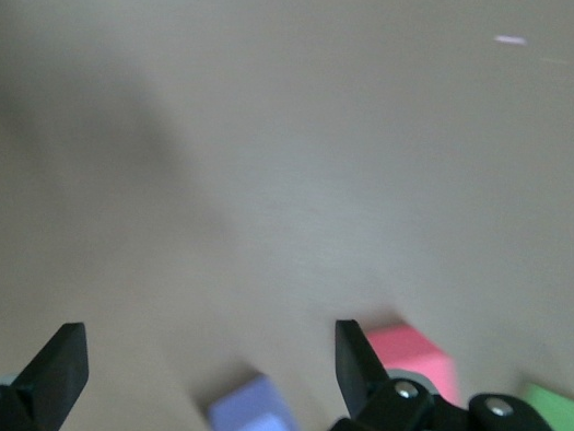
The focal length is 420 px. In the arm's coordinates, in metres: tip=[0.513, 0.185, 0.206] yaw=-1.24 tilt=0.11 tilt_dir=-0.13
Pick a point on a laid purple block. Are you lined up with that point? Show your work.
Laid purple block: pixel (255, 408)
Spot straight below the gripper: (214, 235)
Error right in the image ≈ 0.030 m
Error up in the image ≈ -0.136 m
Image right, in the arm's axes = (cos(yaw), sin(yaw)) = (cos(-1.24), sin(-1.24)) = (0.325, -0.946)
Image up, in the arm's axes = (-sin(yaw), cos(yaw)) = (0.946, 0.325)
Move = error right × image right + error up × image up = 0.030 × (0.325, -0.946) + (-0.136) × (0.946, 0.325) = (-0.119, -0.073) m
Target = tip + move = (0.513, 0.185) + (-0.119, -0.073) = (0.394, 0.112) m
Length of the move = √((-0.119)² + (-0.073)²) = 0.140 m
Lined up (within 0.02 m)? 0.140 ≥ 0.02, so no
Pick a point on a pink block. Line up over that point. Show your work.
Pink block: pixel (401, 346)
Spot straight below the gripper: (214, 235)
Error right in the image ≈ 0.157 m
Error up in the image ≈ -0.094 m
Image right, in the arm's axes = (cos(yaw), sin(yaw)) = (cos(-1.24), sin(-1.24)) = (0.325, -0.946)
Image up, in the arm's axes = (-sin(yaw), cos(yaw)) = (0.946, 0.325)
Move = error right × image right + error up × image up = 0.157 × (0.325, -0.946) + (-0.094) × (0.946, 0.325) = (-0.038, -0.179) m
Target = tip + move = (0.513, 0.185) + (-0.038, -0.179) = (0.475, 0.006) m
Length of the move = √((-0.038)² + (-0.179)²) = 0.183 m
Lined up to begin with (within 0.02 m)? 0.183 ≥ 0.02, so no
